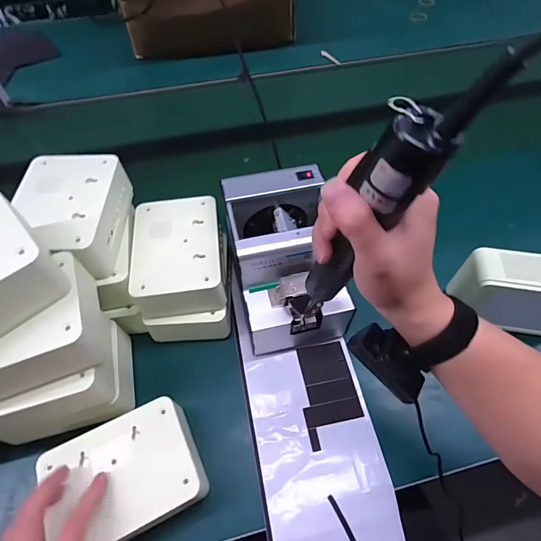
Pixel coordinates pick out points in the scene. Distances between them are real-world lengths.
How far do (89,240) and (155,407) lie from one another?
18.6 cm

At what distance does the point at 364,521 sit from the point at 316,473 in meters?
0.06

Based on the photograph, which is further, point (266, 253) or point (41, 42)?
point (41, 42)

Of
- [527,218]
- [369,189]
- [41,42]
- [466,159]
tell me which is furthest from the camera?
[41,42]

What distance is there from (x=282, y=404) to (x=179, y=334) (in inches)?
6.20

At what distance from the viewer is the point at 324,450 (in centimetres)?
40.7

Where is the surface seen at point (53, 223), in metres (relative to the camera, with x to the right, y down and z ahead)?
(-0.224, -0.049, 0.372)

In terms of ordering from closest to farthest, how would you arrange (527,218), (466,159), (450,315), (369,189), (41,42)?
(369,189) < (450,315) < (527,218) < (466,159) < (41,42)

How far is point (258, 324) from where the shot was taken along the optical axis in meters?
0.41

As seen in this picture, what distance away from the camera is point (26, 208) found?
0.38 metres

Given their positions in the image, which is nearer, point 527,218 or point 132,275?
point 132,275

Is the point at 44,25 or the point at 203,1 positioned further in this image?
the point at 44,25

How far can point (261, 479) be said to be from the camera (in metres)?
0.39

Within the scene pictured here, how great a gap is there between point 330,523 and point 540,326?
36.2cm

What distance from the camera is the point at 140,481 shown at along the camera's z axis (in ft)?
1.13

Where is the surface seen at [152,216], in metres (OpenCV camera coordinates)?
(-0.147, -0.068, 0.451)

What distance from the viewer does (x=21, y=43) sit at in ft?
3.08

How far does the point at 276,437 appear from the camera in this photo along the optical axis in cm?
41.6

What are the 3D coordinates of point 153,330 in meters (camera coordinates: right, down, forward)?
(-0.149, 0.076, 0.459)

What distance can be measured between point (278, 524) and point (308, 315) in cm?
21.6

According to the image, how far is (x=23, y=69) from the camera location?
0.87 metres

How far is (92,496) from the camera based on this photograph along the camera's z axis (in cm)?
32.4

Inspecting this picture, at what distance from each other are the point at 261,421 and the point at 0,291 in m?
0.29
